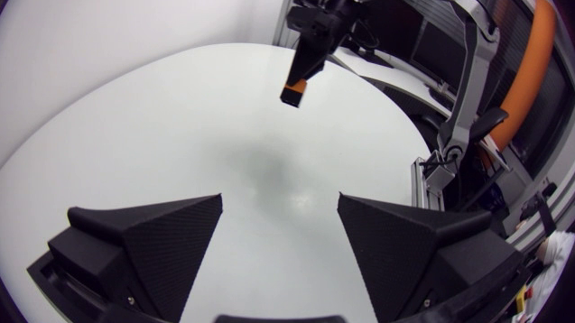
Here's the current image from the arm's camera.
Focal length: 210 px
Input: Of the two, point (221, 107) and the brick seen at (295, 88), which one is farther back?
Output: Point (221, 107) sits farther back.
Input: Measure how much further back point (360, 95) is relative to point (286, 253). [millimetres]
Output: Around 439 millimetres, I think.
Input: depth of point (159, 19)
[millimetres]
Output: It's roughly 459 millimetres from the lens.
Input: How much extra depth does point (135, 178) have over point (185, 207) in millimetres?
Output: About 200 millimetres further away.
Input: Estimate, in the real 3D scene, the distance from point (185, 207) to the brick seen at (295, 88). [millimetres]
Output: Close to 252 millimetres.
